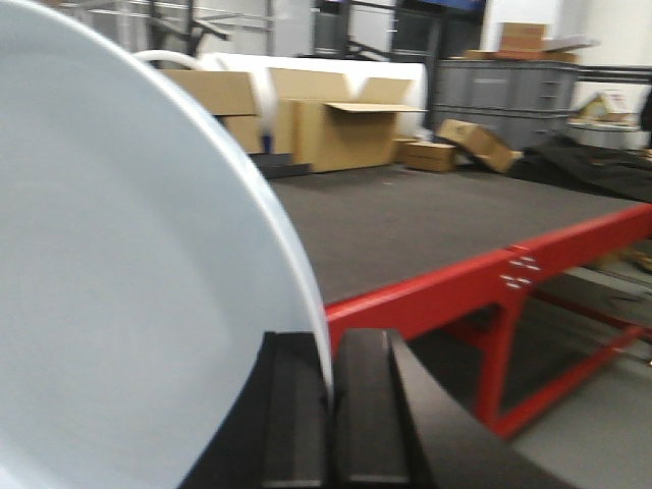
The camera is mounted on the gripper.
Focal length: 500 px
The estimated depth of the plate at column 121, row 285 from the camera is 148 millimetres.
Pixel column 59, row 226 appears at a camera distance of 146 millimetres.
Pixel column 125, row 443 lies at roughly 153 millimetres from the camera.
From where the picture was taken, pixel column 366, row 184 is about 1807 millimetres away.
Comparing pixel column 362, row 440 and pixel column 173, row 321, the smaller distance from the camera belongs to pixel column 362, row 440.
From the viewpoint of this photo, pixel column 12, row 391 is 157 millimetres away.
